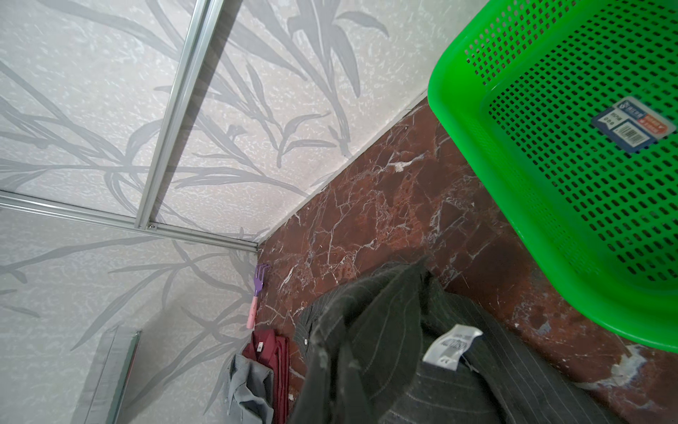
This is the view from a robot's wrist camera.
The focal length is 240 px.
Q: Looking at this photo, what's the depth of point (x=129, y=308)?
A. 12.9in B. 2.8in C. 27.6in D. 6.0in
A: C
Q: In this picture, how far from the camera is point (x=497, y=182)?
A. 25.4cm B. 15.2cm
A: A
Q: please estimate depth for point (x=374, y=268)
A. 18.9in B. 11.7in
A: A
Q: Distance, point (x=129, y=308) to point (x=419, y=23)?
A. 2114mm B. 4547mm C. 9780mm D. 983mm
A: D
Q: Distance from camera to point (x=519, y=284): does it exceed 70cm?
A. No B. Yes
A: A
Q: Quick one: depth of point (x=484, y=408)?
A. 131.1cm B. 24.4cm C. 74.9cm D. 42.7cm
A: B
